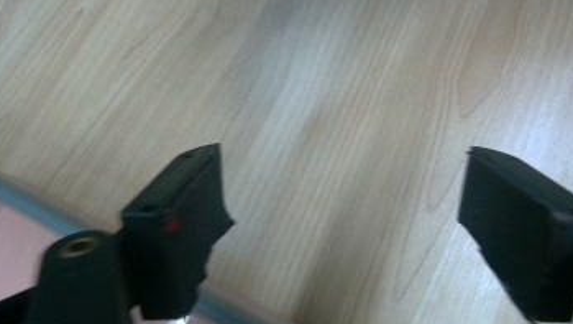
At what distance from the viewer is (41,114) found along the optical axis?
254 mm

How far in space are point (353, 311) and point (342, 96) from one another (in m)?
0.123

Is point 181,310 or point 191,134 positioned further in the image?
point 191,134

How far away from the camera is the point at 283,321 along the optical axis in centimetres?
18.4

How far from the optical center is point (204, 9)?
0.844 feet

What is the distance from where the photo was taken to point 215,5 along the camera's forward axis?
0.256m

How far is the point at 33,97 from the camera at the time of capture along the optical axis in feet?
0.853

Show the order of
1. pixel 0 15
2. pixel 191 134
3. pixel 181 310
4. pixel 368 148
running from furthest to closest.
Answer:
pixel 0 15
pixel 191 134
pixel 368 148
pixel 181 310

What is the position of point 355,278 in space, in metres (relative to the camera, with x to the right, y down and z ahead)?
(0.036, 0.061, 0.185)

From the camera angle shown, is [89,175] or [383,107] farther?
[89,175]

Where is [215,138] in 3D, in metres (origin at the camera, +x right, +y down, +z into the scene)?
(-0.043, -0.014, 0.224)

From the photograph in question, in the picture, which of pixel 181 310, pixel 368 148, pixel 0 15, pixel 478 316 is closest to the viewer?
pixel 181 310

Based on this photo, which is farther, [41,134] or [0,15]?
[0,15]

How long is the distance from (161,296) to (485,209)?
78 mm

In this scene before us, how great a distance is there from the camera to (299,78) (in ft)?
0.744

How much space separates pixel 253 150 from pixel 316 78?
60mm

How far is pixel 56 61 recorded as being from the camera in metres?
0.266

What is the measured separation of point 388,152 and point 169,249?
0.508ft

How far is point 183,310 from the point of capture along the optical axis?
77 millimetres

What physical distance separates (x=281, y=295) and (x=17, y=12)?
296mm

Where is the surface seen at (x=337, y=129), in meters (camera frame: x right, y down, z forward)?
(0.031, -0.020, 0.212)

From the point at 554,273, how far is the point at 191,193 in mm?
76

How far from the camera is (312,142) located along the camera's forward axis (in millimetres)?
212
